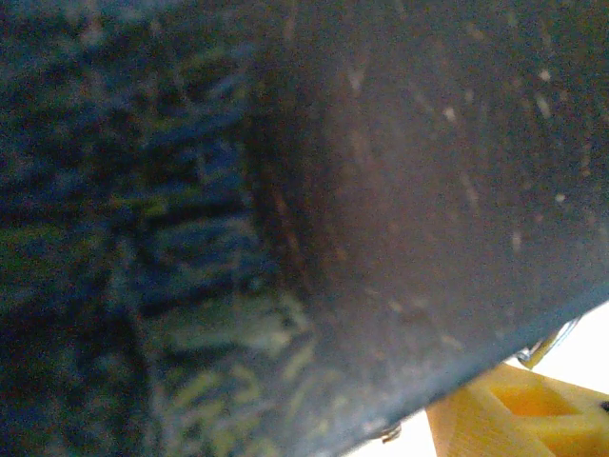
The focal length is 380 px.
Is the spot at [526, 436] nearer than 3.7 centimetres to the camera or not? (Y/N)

N

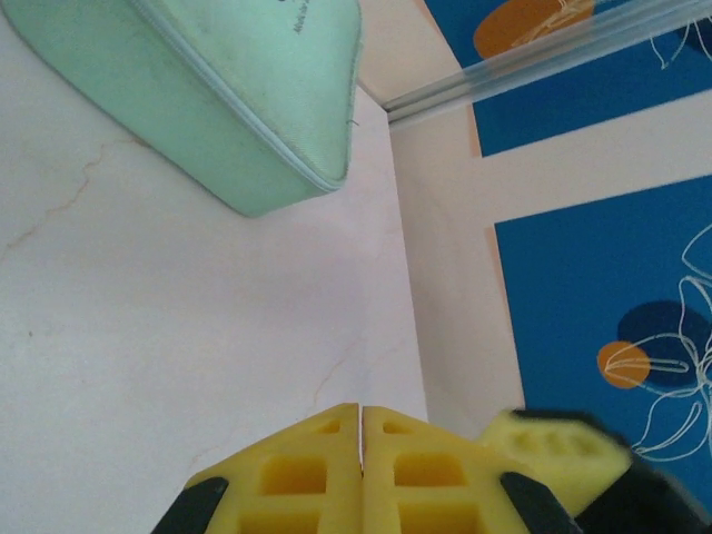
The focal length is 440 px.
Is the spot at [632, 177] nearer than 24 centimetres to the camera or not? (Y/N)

N

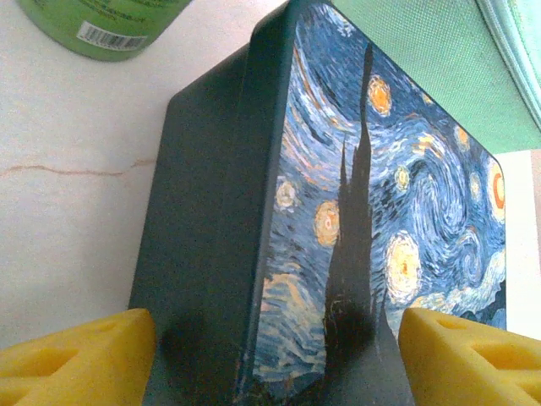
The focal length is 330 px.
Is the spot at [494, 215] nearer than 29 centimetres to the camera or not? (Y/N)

Y

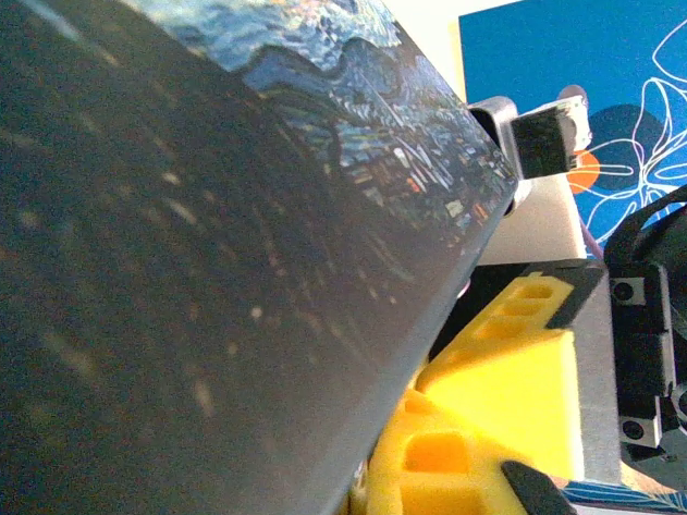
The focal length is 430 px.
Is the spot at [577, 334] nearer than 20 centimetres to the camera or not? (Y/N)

Y

